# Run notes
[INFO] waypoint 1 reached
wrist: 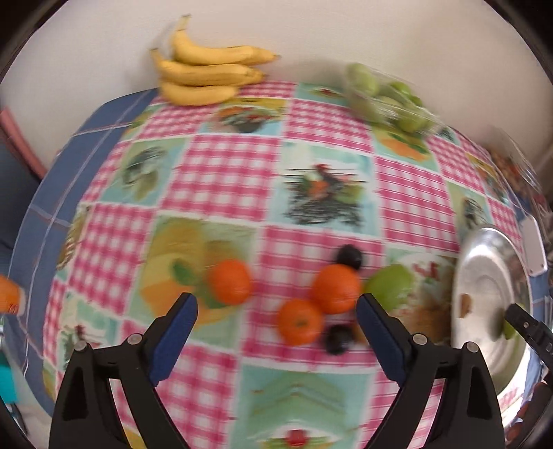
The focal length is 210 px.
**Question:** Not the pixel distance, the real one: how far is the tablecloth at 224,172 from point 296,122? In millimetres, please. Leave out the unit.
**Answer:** 133

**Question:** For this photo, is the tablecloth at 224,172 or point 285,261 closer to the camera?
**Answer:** point 285,261

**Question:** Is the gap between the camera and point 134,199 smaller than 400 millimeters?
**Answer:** yes

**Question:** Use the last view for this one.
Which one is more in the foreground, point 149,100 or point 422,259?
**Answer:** point 422,259

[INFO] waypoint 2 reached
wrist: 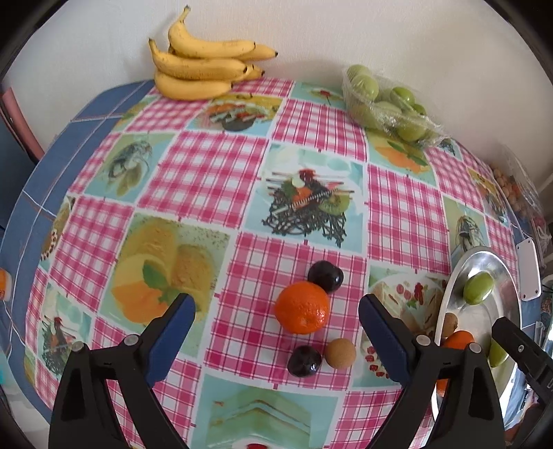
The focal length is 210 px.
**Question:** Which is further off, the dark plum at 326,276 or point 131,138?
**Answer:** point 131,138

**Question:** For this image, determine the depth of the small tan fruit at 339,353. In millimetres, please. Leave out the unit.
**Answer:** 136

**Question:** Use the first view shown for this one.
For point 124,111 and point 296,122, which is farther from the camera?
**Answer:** point 124,111

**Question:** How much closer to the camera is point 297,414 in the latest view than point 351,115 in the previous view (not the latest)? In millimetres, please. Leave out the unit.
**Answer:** 164

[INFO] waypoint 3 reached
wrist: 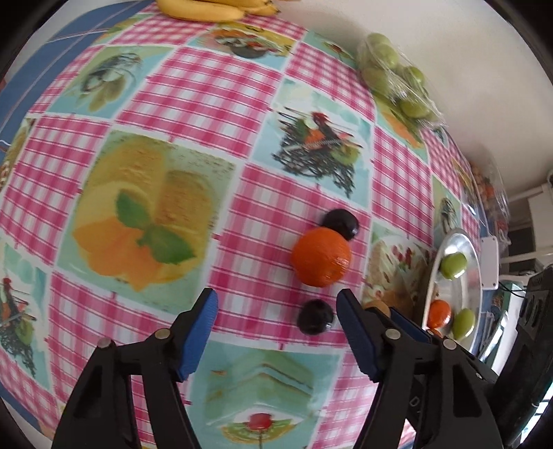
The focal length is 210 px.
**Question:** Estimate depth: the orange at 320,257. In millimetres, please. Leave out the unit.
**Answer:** 126

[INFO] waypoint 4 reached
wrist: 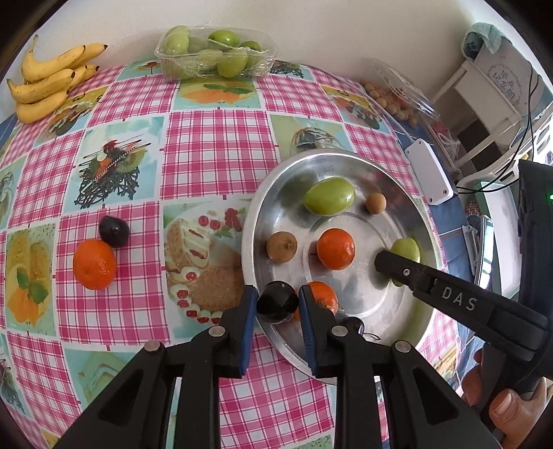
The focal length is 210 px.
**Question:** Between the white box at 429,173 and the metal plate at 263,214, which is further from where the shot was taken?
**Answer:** white box

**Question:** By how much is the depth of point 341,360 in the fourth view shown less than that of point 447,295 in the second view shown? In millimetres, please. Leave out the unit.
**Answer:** 77

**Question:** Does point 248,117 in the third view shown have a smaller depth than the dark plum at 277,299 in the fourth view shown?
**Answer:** no

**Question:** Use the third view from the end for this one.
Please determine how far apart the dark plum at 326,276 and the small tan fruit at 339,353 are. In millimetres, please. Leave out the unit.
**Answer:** 61

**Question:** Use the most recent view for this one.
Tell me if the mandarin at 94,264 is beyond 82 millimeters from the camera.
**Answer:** yes

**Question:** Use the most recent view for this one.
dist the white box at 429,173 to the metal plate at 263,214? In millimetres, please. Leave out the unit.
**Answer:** 307

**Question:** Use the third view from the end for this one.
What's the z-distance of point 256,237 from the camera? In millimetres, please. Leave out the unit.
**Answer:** 192

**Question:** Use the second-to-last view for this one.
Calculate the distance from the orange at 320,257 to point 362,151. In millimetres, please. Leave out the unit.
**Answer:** 142

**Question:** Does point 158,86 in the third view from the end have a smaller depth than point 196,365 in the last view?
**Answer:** no

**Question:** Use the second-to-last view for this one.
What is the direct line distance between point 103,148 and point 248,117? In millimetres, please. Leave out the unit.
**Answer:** 125

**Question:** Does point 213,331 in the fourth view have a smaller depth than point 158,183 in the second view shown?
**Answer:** yes

